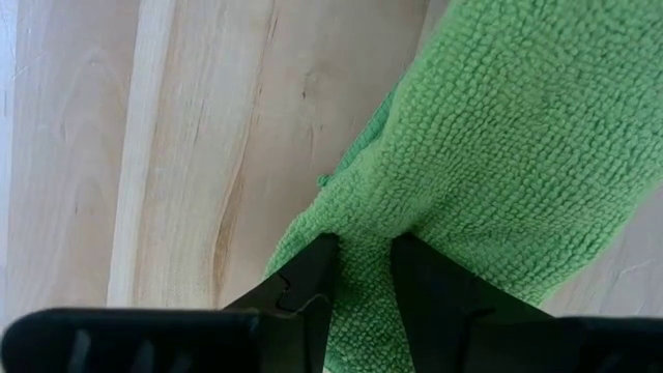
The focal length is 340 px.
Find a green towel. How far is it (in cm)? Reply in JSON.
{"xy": [497, 155], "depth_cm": 8.2}
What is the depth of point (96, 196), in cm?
12.1
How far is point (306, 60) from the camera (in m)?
0.101
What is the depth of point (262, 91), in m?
0.105
